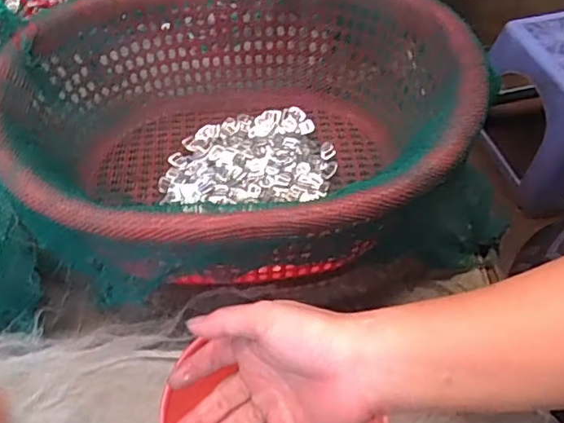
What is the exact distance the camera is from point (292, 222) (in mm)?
488

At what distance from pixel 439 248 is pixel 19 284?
470 mm

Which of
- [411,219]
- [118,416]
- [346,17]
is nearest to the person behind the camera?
[118,416]

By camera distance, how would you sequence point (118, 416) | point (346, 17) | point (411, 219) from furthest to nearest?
point (346, 17) > point (411, 219) > point (118, 416)

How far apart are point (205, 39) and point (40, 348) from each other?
453mm

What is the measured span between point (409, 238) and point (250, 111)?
1.071 feet

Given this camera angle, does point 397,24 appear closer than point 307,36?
Yes

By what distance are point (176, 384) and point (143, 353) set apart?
224mm

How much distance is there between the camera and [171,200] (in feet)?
2.331

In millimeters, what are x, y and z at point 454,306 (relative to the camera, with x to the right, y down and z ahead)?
(95, 51, 317)

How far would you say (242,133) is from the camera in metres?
0.777

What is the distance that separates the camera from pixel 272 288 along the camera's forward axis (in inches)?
25.37

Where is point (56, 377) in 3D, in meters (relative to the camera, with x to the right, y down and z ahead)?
(-0.238, 0.174, 0.583)

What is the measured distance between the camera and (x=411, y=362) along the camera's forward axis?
1.004 ft

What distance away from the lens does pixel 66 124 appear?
702 mm

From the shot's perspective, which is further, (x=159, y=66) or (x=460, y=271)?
(x=159, y=66)

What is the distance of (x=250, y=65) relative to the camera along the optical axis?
0.801 m

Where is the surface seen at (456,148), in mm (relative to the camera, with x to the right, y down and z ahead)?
(158, -58, 510)

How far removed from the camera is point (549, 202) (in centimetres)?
89.5

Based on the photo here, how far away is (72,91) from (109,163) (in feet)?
0.364

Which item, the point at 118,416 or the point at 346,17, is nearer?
the point at 118,416

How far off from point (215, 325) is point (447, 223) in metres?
0.426

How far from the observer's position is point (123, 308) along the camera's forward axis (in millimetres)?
632
